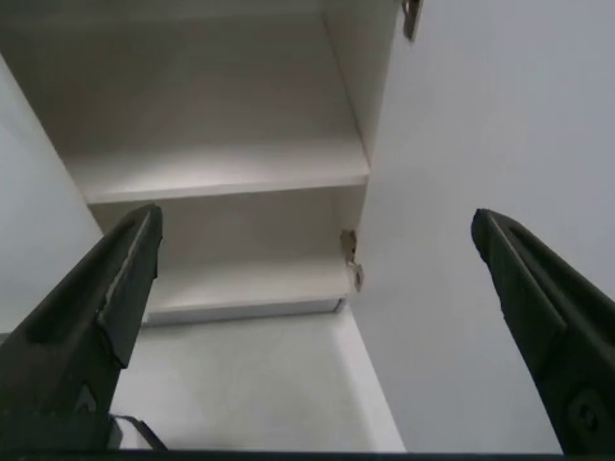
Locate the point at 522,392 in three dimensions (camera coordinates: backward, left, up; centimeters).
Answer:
(-33.9, -16.9, -12.8)

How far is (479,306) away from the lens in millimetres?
366

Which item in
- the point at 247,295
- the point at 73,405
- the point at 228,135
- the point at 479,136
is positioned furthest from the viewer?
the point at 247,295

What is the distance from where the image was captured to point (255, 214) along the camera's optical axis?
85.3cm

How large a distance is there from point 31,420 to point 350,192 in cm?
63.2

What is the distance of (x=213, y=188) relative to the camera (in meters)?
0.544

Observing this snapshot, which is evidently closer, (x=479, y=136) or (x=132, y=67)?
(x=479, y=136)

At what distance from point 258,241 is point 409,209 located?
1.358 feet

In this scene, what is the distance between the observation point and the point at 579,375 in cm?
8.2

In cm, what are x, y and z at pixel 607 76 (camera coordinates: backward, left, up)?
(-21.5, -14.9, 7.7)

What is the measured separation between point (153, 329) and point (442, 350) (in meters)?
0.603

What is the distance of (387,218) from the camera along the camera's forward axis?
529 mm

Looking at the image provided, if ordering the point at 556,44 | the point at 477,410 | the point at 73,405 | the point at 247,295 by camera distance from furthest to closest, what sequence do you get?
1. the point at 247,295
2. the point at 477,410
3. the point at 556,44
4. the point at 73,405

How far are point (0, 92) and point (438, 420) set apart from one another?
0.590 m

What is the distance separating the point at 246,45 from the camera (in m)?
0.741

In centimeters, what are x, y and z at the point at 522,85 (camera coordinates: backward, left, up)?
(-26.9, -13.4, 9.2)

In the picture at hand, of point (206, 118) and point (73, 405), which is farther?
point (206, 118)

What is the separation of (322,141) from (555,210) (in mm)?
378

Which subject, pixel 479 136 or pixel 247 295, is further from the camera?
pixel 247 295

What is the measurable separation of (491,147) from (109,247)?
281 mm

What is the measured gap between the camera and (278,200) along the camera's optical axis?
0.868 meters

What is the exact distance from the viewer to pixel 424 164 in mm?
410

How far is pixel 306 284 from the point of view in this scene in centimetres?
77.1
